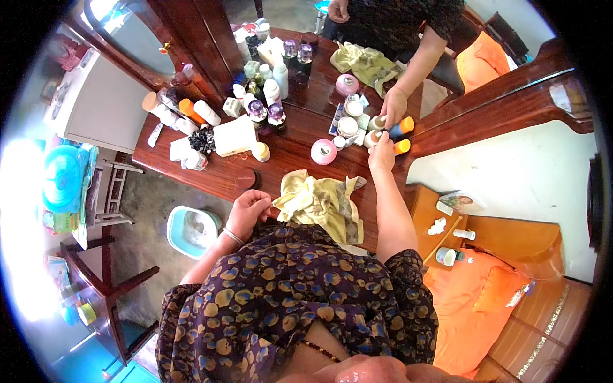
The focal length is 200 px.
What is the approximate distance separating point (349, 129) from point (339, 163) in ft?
0.42

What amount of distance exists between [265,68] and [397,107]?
0.43 metres

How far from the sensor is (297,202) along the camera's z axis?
575mm

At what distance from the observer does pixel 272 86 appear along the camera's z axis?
0.45 m

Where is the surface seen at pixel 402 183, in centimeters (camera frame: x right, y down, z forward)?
(35.0, -6.7, 63.3)

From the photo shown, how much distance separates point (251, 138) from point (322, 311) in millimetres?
504

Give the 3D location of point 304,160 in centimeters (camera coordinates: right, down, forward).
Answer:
(0.5, -14.3, 64.9)

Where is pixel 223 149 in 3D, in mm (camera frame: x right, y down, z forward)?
(-245, -163, 553)

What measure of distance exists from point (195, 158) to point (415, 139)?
664mm

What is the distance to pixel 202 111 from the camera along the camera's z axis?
488mm

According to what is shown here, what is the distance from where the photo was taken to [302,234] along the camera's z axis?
0.35 m

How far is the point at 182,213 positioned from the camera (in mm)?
1215

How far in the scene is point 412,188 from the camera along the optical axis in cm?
89.0

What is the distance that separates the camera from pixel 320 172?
2.169ft

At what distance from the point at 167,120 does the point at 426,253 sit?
1.35 meters

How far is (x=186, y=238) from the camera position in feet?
3.98

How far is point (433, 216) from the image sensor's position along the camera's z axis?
91.4 cm

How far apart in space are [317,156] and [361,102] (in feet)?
0.77
